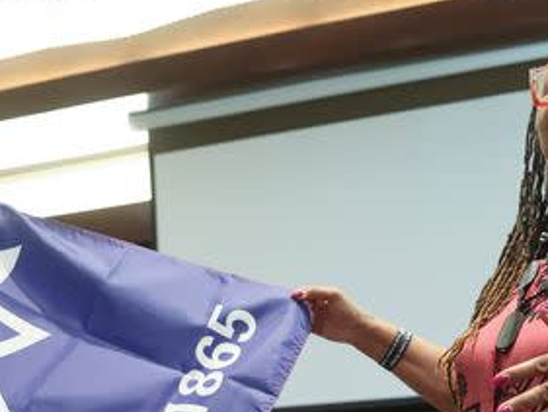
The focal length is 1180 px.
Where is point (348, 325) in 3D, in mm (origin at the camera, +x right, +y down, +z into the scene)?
(105, 169, 1677)

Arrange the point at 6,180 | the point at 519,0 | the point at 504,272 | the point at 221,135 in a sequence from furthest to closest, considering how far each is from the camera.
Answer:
the point at 6,180, the point at 221,135, the point at 519,0, the point at 504,272

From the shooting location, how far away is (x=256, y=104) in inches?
260

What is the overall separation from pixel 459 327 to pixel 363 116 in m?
1.29

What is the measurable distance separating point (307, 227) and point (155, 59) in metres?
1.22

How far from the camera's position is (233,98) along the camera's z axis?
256 inches

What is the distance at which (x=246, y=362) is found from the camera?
1.66 meters

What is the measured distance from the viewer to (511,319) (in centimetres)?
127

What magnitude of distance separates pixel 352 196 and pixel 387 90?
0.61 metres

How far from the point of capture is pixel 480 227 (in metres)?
6.06

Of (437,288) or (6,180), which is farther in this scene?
(6,180)

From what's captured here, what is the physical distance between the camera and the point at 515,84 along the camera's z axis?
20.4 feet

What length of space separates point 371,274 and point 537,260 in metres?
4.87

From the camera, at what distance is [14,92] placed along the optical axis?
260 inches

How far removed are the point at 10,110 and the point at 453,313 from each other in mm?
2730

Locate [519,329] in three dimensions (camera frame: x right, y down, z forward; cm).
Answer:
(26, 13, 125)

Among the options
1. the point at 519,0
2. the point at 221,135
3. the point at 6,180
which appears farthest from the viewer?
the point at 6,180

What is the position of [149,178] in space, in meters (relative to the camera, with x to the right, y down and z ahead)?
(-0.81, -0.18, 7.68)

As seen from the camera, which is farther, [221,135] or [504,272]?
[221,135]

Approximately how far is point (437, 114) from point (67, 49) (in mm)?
2053

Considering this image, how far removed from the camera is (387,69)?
6181mm

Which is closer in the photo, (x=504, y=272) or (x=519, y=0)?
(x=504, y=272)

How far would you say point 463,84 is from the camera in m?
6.34
